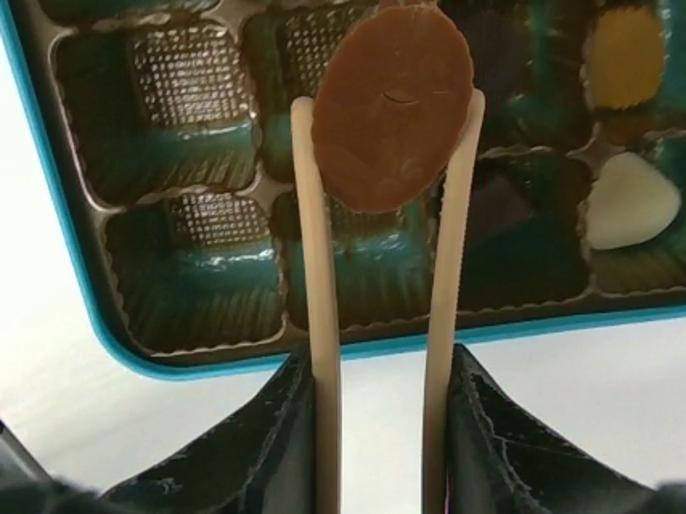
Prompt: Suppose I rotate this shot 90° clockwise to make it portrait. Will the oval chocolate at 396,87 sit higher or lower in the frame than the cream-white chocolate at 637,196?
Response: Higher.

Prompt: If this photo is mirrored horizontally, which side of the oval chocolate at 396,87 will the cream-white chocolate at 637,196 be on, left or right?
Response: Left.

